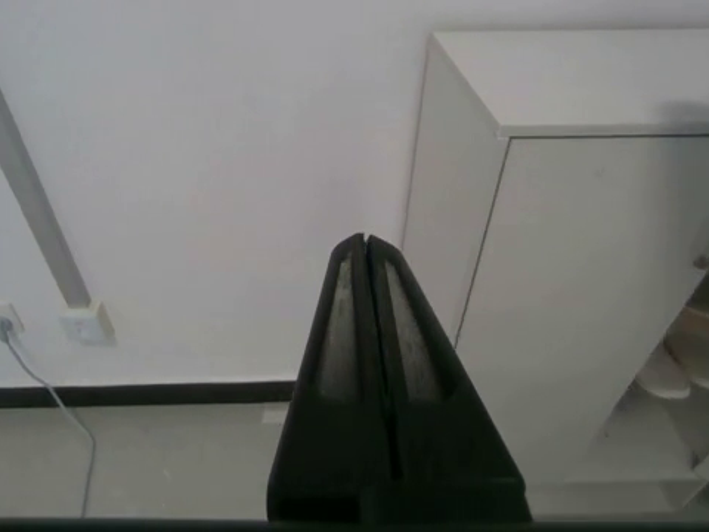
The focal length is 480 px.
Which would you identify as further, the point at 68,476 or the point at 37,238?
the point at 68,476

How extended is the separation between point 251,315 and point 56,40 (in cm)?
49.3

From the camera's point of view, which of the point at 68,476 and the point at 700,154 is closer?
the point at 700,154

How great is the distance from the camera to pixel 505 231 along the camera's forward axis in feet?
1.362

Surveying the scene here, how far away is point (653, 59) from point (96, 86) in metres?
0.613

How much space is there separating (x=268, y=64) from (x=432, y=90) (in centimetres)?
19.7

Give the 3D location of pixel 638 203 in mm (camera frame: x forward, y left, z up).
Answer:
(417, -235, 52)

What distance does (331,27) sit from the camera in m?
0.561

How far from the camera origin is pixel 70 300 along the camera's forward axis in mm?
766

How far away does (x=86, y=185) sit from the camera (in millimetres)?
655

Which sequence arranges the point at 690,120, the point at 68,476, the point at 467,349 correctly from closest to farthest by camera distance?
the point at 690,120, the point at 467,349, the point at 68,476

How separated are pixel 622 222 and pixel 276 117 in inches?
16.22

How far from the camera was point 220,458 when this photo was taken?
0.916 metres

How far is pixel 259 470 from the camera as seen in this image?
0.894 meters

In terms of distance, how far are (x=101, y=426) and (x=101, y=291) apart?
13.37 inches

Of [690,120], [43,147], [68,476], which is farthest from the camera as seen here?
[68,476]

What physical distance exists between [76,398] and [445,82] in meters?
0.920

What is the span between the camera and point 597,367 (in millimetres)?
578

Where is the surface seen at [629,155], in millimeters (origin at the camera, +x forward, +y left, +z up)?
(385, -211, 85)

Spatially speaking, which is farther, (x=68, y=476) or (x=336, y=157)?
(x=68, y=476)

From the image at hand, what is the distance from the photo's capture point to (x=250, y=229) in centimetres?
72.8

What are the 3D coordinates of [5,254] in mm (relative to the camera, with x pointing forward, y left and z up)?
(722, 546, 17)

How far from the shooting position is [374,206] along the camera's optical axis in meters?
0.719
